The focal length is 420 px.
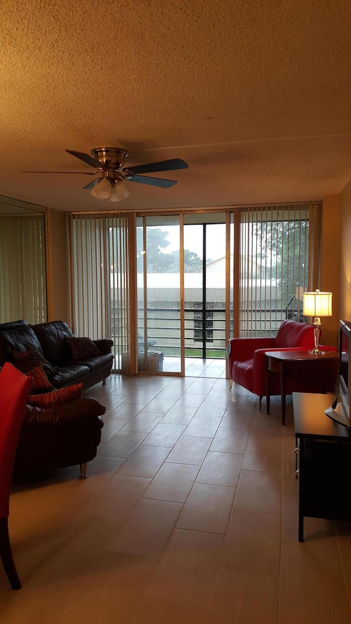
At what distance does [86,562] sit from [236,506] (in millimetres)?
999

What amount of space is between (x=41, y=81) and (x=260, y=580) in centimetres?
271

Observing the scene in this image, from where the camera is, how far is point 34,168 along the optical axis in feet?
12.9

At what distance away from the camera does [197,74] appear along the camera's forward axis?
2084 millimetres

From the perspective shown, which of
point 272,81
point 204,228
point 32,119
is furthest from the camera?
point 204,228

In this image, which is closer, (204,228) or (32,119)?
(32,119)

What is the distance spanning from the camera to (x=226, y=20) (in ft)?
5.42

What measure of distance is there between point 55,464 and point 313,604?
1.81 meters

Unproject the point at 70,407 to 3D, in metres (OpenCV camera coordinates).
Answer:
(-0.72, 0.66, 2.92)

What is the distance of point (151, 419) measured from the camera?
443cm

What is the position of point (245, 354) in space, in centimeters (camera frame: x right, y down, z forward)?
(89, 55, 541)

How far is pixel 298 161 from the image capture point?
369 centimetres

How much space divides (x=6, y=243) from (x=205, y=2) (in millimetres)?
4560

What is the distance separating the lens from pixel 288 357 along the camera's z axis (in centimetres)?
418

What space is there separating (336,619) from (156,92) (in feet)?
8.74

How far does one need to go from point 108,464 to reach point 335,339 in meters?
3.39

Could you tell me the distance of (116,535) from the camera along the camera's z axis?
242 centimetres

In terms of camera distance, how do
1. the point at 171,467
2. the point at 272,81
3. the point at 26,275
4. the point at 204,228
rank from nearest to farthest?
1. the point at 272,81
2. the point at 171,467
3. the point at 26,275
4. the point at 204,228

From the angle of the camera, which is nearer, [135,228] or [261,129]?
[261,129]

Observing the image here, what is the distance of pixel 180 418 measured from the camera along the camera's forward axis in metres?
4.43

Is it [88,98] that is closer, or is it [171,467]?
[88,98]

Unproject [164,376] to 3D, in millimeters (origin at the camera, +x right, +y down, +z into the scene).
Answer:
(-163, 988, 6480)

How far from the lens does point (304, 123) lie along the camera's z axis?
276 cm
